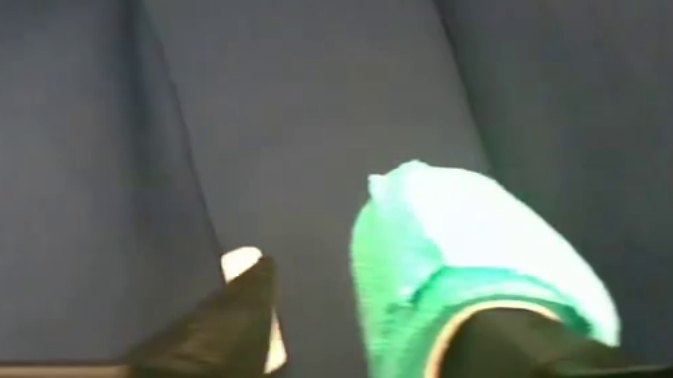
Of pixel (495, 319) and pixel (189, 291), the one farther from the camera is pixel (189, 291).
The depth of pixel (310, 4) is 31.7 cm.
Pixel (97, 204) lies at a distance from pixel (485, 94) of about 27.8 cm.
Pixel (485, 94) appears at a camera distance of 30.8 cm.
